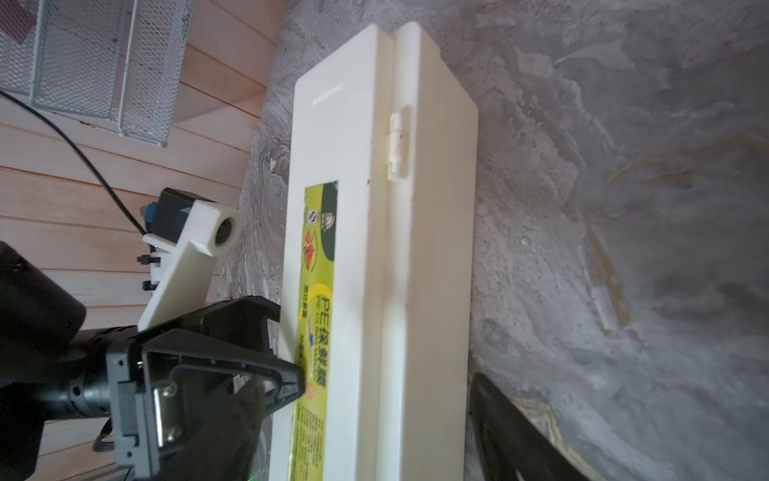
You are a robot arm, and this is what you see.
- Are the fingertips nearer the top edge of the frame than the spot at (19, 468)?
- yes
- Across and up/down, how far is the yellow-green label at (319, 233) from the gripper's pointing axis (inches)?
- left 1.2 inches / up 0.9 inches
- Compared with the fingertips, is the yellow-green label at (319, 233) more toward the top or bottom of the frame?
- top
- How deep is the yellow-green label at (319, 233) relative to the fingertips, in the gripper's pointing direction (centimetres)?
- approximately 7.2 centimetres
